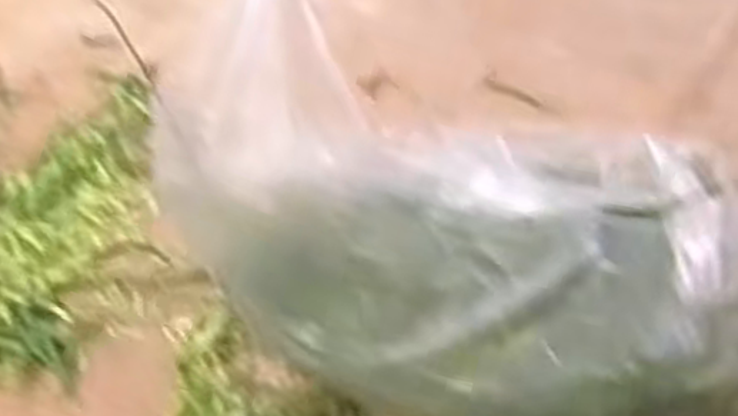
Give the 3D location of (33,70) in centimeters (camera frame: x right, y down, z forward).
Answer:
(-66.2, -27.1, 209.0)

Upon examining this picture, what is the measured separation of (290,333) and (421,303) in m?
0.15

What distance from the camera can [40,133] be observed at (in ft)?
6.66

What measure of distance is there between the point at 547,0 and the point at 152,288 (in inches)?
40.74

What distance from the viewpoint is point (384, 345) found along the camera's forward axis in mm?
1019

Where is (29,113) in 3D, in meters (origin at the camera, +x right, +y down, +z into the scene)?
(-0.654, -0.181, 2.037)

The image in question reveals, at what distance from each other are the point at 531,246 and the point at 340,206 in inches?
7.59

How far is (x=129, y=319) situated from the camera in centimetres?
141.3

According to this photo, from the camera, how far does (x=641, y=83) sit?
1745 mm

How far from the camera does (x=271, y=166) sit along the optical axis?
101.0 cm

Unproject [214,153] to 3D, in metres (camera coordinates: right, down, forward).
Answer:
(-0.151, -0.053, 1.023)

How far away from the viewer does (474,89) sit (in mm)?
1799

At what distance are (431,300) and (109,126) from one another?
1025 millimetres

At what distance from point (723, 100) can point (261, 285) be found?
0.95 m

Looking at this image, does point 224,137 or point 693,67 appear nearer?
point 224,137

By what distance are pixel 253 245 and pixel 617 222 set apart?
0.37m

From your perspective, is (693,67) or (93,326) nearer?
(93,326)

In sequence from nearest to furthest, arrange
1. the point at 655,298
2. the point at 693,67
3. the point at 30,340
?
the point at 655,298 → the point at 30,340 → the point at 693,67

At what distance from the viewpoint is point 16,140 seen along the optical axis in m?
2.02

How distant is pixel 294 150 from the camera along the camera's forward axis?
1.02 metres

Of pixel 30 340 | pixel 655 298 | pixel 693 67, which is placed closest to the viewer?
pixel 655 298

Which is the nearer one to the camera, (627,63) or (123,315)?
(123,315)

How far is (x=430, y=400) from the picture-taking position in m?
1.01
